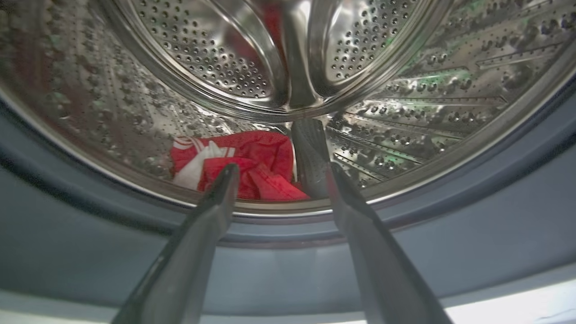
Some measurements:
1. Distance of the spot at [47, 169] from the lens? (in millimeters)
Somewhere near 116 mm.
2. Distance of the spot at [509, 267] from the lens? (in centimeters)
Looks like 13.0 cm.
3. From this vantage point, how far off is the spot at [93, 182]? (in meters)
0.130 m or so.
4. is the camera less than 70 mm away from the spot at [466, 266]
nope
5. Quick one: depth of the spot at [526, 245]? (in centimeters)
It's 12.8 cm away.
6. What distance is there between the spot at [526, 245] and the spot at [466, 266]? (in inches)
1.4 in or so.
